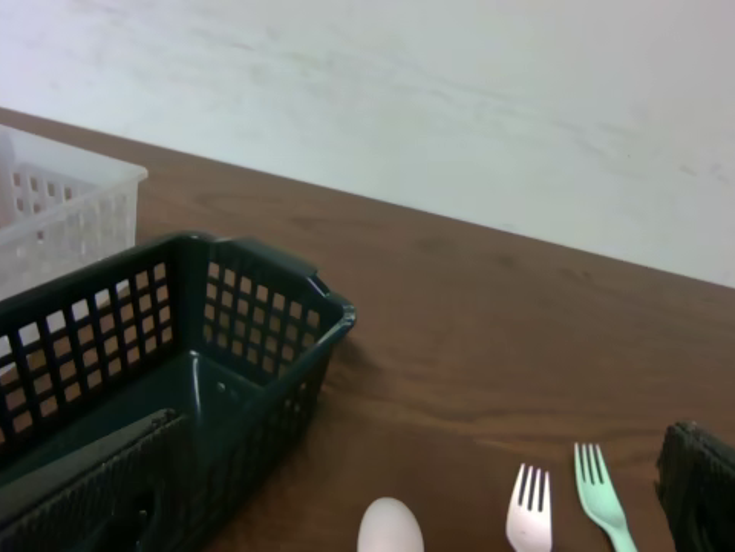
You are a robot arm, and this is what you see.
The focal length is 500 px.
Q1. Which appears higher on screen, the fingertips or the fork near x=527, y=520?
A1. the fingertips

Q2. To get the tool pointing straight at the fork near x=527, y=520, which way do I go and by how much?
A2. right 5.9 cm, down 17.2 cm

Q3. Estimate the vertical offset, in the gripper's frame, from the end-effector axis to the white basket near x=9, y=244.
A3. down 2.3 cm

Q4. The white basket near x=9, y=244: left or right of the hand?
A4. left

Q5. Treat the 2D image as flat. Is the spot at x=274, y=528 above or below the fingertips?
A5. below

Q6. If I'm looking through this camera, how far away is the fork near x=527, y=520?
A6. 28.0 cm

